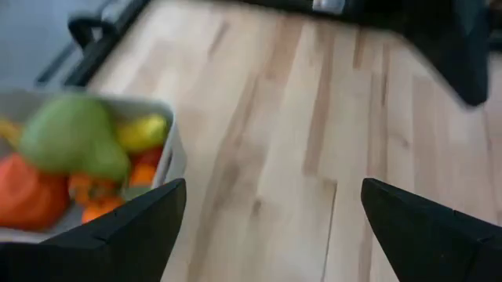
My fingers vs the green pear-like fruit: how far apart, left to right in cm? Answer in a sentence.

The TCP must translate sideways to align with the green pear-like fruit, by 17.0 cm left.

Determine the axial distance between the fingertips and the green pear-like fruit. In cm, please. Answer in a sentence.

The along-axis distance from the fingertips to the green pear-like fruit works out to 10.6 cm.

